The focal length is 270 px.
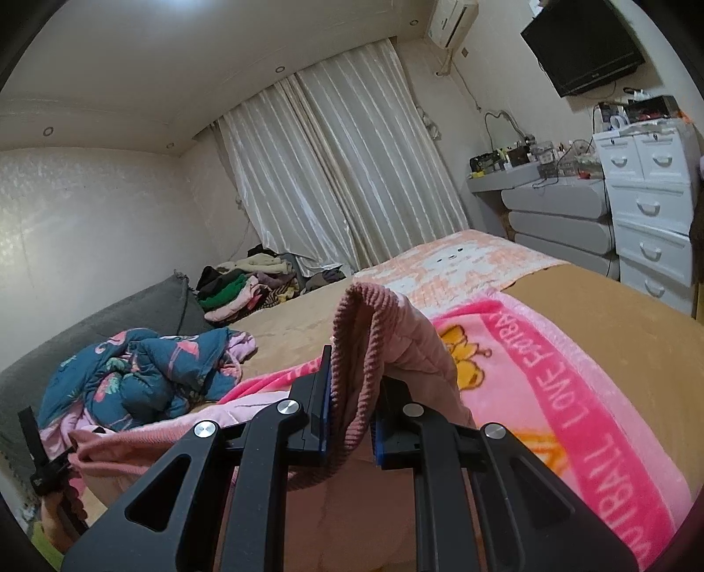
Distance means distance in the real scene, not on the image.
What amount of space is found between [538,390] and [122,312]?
2.175 metres

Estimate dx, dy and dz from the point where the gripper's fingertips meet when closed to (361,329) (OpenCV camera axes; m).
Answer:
(0.003, -0.023, -0.038)

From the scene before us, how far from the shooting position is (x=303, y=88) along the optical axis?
7.457ft

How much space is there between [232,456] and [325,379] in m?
0.043

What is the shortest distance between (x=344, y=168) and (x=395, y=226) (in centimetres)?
79.1

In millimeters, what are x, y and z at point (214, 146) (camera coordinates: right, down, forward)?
(-1639, -1713, 2621)

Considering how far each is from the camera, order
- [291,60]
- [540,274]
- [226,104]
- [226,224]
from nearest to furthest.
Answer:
1. [540,274]
2. [291,60]
3. [226,104]
4. [226,224]

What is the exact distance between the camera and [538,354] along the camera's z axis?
385mm

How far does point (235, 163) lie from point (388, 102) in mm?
1777

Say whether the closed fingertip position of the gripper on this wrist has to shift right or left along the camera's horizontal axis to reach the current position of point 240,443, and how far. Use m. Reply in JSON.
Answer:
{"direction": "left", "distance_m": 0.034}

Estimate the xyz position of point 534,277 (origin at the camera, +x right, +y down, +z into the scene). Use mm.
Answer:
(526, -34, 643)

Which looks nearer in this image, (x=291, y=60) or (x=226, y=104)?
(x=291, y=60)

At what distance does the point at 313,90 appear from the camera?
228.2cm

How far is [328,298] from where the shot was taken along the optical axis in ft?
4.830

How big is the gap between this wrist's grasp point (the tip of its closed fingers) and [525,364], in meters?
0.413

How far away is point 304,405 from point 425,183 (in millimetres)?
2795

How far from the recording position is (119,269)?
5.176 feet

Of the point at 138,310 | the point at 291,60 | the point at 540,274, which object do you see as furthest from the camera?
the point at 291,60

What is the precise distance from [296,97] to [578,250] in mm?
2858

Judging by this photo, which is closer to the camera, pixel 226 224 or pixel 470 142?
pixel 470 142

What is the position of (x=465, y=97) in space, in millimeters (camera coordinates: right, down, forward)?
(1237, -2068, 2168)

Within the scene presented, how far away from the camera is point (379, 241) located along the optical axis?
8.976 feet

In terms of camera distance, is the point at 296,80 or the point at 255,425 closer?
the point at 255,425

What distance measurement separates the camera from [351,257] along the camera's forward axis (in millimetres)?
2746

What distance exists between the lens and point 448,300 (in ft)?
2.576

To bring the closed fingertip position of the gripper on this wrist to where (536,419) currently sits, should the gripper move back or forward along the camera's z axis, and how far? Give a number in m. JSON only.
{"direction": "forward", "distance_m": 0.154}

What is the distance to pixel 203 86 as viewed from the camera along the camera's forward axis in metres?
1.725
